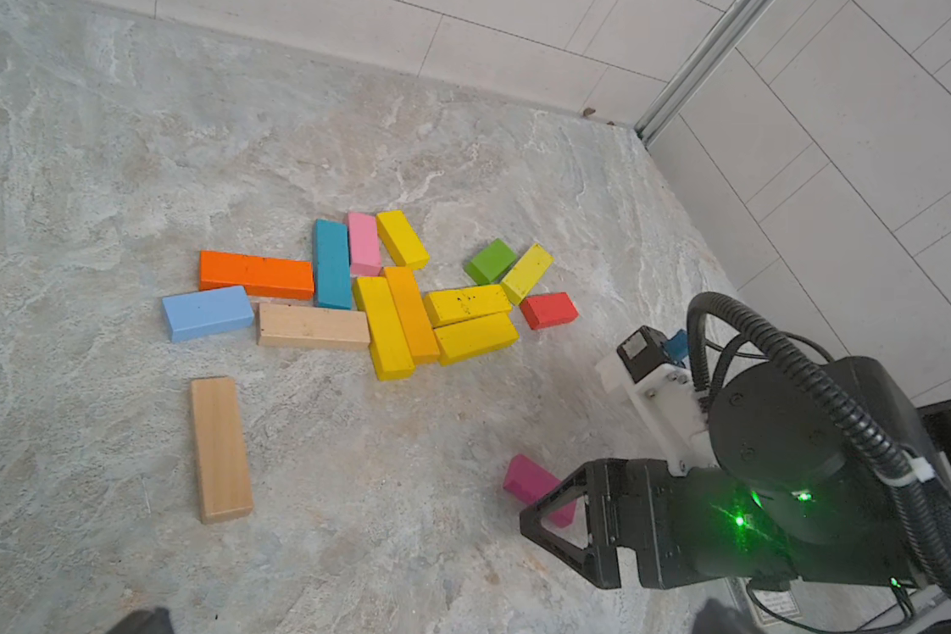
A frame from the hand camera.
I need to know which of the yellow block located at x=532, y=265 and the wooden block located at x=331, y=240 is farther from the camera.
The yellow block
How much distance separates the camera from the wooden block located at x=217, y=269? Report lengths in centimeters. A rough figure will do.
About 43 centimetres
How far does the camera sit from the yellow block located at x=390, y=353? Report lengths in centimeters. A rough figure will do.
About 46 centimetres
